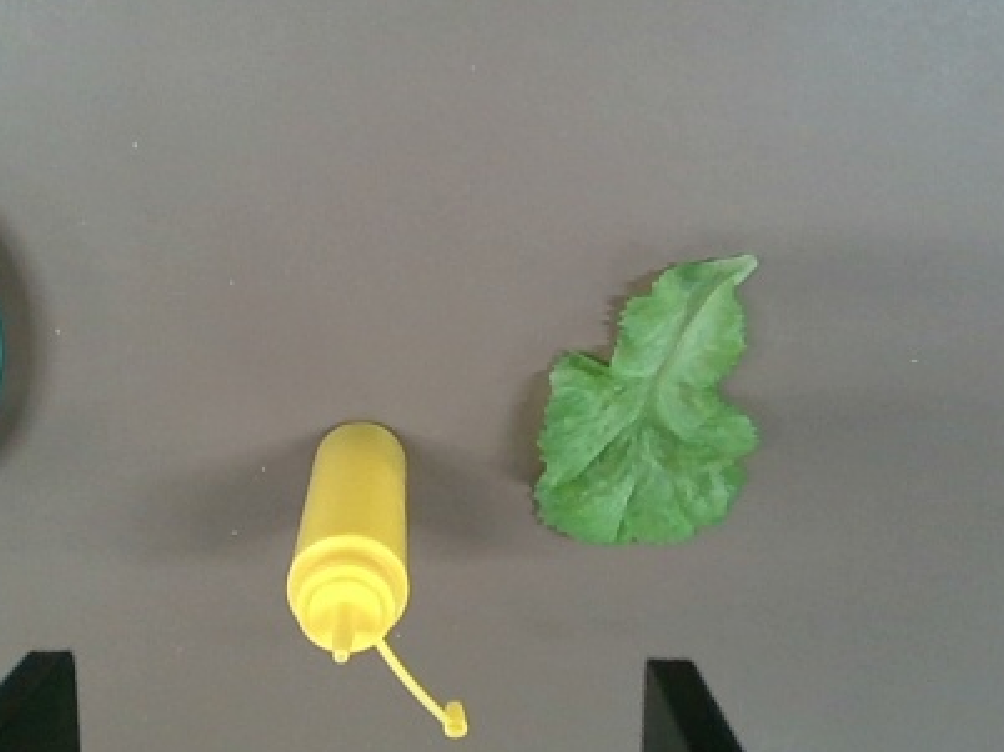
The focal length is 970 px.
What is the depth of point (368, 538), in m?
0.38
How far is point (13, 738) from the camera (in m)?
0.13
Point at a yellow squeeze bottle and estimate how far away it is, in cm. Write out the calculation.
Position in the image: (345, 575)
Edges: (290, 606), (409, 578)
Apparent size = sqrt((409 - 290)^2 + (606 - 578)^2) = 122 px
Actual size: about 4.7 cm
Depth = focal length * actual size / apparent size = 970 * 4.7 / 122 = 37.4 cm
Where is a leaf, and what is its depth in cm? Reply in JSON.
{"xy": [645, 448], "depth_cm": 50.4}
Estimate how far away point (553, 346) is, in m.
0.50
